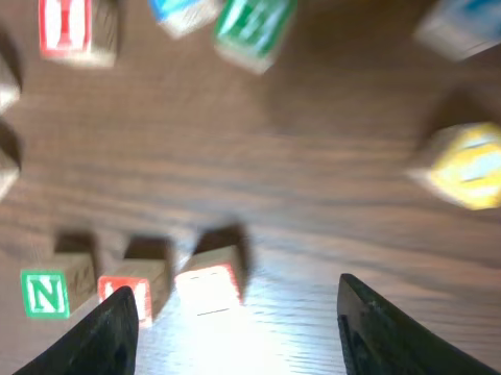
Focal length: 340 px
### To list the green cube at pixel (255, 20) ahead of the red-faced cube at pixel (78, 21) when naming things across the image from one edge to the other, which edge, left or right, do you begin at?
right

### If the red-faced cube at pixel (78, 21) tows the green cube at pixel (255, 20) behind it, which way is the pair heading in the image, left or right?
left

